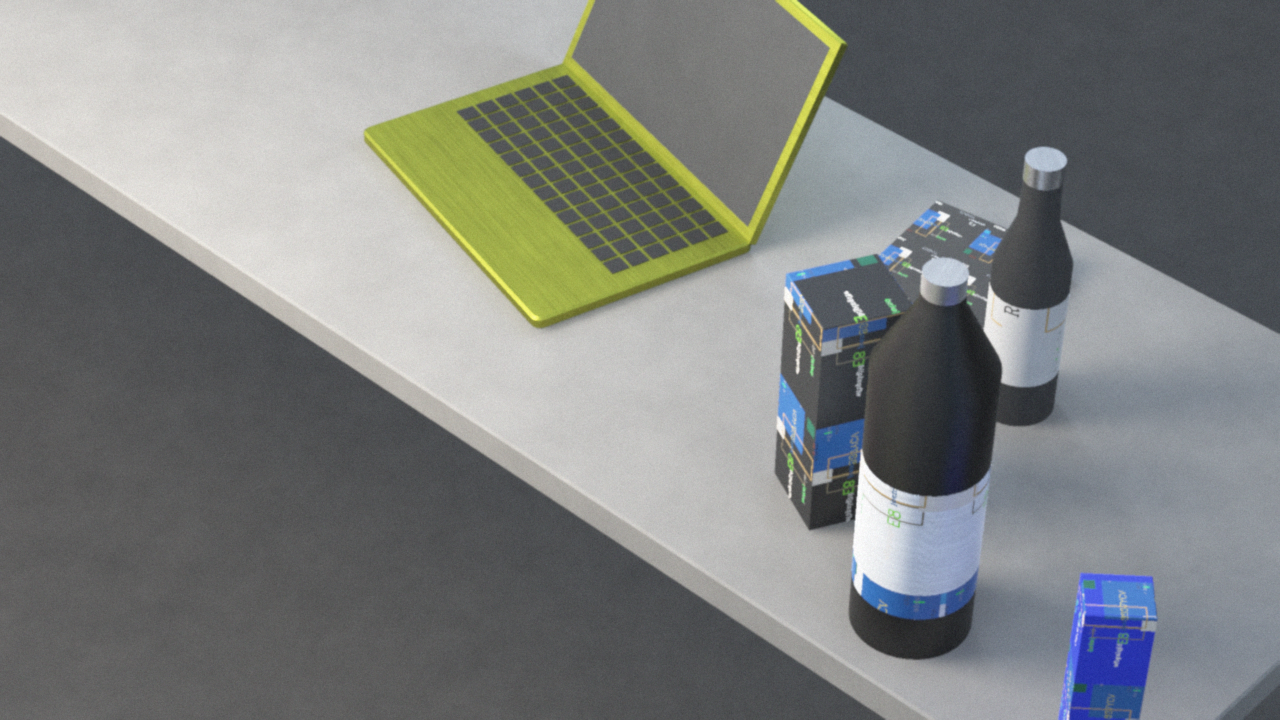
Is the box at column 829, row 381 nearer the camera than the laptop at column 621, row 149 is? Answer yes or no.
yes
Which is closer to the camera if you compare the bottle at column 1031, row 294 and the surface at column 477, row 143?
bottle at column 1031, row 294
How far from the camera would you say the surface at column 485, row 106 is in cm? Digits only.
253
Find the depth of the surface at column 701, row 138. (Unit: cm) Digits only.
244
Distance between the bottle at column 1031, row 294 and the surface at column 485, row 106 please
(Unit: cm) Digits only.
59
